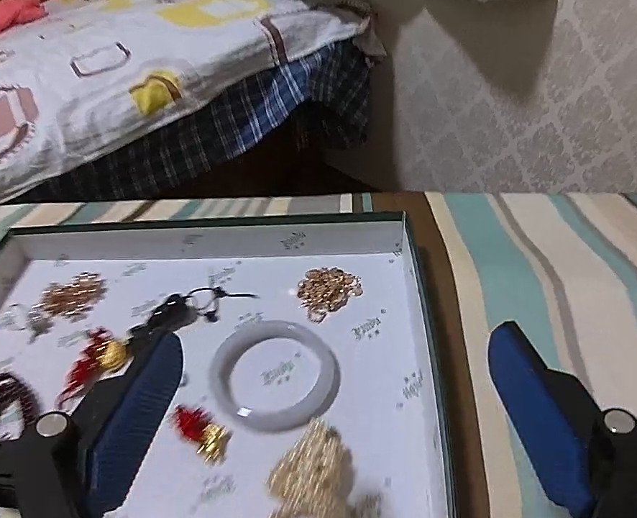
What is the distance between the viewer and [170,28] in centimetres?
73.4

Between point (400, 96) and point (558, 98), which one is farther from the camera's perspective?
point (400, 96)

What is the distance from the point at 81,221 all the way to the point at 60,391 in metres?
0.21

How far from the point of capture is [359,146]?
1.05 m

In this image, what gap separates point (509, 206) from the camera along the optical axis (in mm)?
364

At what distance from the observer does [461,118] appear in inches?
30.66

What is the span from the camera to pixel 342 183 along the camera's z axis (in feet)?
3.78

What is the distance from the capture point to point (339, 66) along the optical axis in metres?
0.80

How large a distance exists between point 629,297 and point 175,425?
0.968ft

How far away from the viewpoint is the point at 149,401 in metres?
0.09

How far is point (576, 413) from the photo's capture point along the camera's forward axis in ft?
0.24

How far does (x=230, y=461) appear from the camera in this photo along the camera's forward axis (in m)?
0.20

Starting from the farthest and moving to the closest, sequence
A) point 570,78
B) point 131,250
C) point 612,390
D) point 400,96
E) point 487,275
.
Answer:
point 400,96
point 570,78
point 131,250
point 487,275
point 612,390

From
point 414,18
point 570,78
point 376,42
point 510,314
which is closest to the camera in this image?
point 510,314

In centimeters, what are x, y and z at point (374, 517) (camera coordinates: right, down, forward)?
(2.4, 11.9, 17.6)

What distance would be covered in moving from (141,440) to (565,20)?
0.71 m

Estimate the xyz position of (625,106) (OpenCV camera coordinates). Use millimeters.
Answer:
(465, -220, 519)

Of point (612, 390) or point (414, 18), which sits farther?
point (414, 18)

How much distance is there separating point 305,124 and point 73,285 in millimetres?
796

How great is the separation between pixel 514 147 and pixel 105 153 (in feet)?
2.27

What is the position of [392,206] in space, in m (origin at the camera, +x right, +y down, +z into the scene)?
(0.063, -0.044, 0.366)

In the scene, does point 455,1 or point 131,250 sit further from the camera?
point 455,1

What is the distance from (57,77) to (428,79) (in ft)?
2.27
